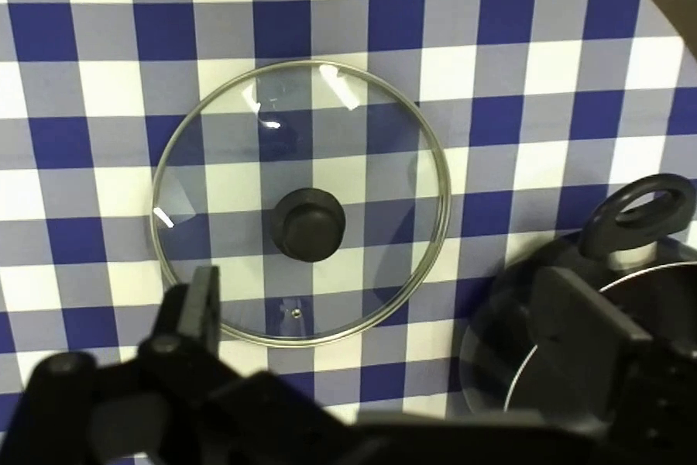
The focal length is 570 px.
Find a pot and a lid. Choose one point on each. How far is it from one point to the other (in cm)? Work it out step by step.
Pot: at (684, 294), depth ~ 48.7 cm
Lid: at (301, 184), depth ~ 48.2 cm
Offset in the image plane ~ 34.1 cm
Depth offset = 48.7 - 48.2 = 0.5 cm
Straight-line distance = sqrt(offset in the image plane**2 + depth offset**2) = sqrt(34.1**2 + 0.5**2) = 34.1 cm
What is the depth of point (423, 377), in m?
0.561
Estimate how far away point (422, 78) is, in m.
0.464
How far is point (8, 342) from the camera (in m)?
0.506
